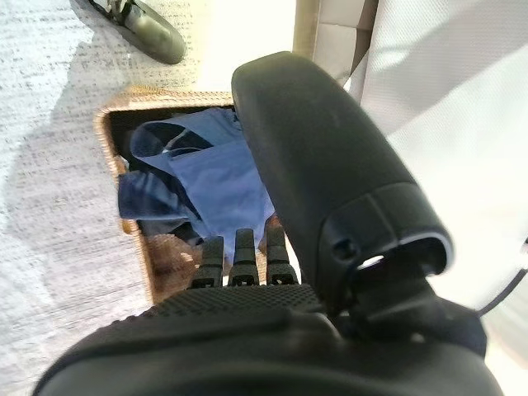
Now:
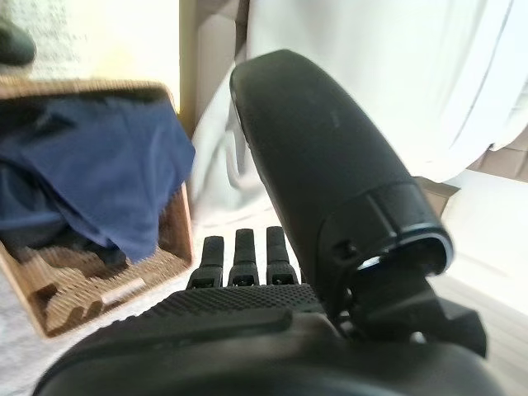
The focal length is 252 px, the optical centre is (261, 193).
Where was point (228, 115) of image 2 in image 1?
hidden
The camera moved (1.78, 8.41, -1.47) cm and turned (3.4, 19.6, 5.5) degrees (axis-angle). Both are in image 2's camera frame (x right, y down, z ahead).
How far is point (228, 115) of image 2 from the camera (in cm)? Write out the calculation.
Match in image 1: hidden, so can't triangulate
Estimated depth ~ 47.3 cm
